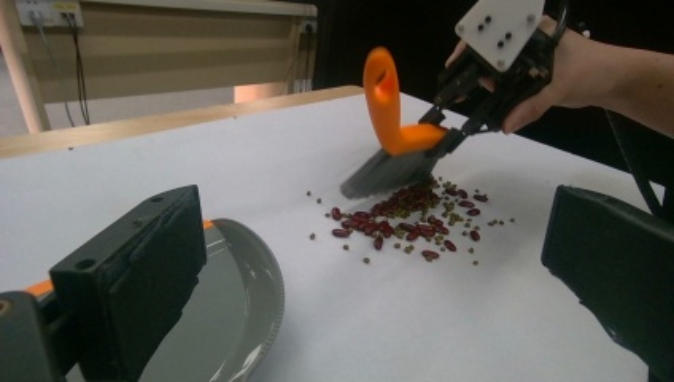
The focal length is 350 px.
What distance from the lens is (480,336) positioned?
23.0 centimetres

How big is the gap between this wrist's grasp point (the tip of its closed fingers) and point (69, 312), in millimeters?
79

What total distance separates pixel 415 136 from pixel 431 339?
0.166 meters

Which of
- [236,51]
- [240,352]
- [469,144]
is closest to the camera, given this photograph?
[240,352]

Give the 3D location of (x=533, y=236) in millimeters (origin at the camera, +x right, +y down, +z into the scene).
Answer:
(197, 45, 344)

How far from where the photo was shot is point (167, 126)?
47.3cm

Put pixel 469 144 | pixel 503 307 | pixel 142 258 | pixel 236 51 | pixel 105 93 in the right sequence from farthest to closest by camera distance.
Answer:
pixel 236 51
pixel 105 93
pixel 469 144
pixel 503 307
pixel 142 258

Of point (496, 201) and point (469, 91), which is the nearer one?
point (469, 91)

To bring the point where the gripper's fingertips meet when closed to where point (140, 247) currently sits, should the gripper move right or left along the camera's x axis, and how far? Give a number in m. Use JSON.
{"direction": "left", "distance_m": 0.046}

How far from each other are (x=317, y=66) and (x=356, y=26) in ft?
1.069

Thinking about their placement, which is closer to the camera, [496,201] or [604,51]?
[604,51]

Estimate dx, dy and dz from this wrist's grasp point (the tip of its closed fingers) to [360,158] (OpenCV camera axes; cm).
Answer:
(2.0, -4.4, 33.1)

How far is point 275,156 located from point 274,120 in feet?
0.387

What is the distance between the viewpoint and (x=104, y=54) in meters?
1.290

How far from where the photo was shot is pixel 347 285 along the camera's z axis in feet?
0.827

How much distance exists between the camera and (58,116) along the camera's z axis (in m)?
1.285

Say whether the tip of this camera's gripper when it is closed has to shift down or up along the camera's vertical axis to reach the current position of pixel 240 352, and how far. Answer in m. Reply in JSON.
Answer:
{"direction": "down", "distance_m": 0.087}

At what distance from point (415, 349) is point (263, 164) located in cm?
25.4

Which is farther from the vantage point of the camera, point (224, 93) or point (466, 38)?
point (224, 93)

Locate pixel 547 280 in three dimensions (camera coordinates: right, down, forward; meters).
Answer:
(0.178, 0.076, 0.289)

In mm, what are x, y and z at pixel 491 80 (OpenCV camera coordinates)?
(137, -98, 302)

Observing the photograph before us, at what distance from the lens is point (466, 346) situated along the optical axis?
0.222 m

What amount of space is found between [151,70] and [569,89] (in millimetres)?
1544

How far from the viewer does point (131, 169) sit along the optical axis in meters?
0.343

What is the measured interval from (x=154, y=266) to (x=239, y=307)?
16.8cm

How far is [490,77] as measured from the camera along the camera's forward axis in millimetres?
302

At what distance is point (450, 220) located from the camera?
1.123 feet
